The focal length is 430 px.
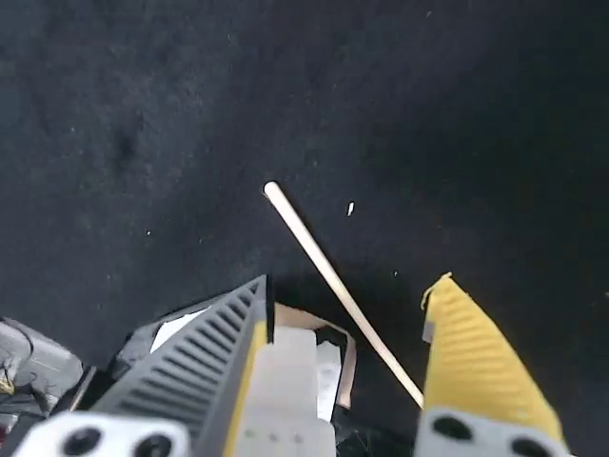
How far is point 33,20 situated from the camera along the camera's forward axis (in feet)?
0.52

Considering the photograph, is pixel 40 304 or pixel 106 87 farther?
pixel 40 304

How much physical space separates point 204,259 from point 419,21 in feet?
0.46

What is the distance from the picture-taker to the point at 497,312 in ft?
0.74

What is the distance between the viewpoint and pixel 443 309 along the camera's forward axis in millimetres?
112

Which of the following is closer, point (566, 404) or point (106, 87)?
point (106, 87)

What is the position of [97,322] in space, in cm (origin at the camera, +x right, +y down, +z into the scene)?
(-10.6, 5.3, 23.4)

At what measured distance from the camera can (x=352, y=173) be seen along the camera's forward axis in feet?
0.62

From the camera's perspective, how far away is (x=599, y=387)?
0.25 meters

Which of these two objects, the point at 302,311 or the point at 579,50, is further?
the point at 302,311

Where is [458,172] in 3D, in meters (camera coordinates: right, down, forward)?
(0.071, -0.022, 0.188)

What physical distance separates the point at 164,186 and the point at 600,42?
0.18 m

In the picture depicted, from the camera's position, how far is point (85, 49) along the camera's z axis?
164 mm

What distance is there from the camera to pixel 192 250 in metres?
0.21

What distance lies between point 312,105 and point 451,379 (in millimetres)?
119

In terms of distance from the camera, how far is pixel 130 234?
20.6cm

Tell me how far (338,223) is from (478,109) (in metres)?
0.07

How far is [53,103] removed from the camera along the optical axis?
0.17 metres

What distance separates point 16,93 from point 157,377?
144mm

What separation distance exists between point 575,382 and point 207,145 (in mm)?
246

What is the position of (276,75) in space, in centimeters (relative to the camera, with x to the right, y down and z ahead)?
(-0.7, -5.7, 16.9)
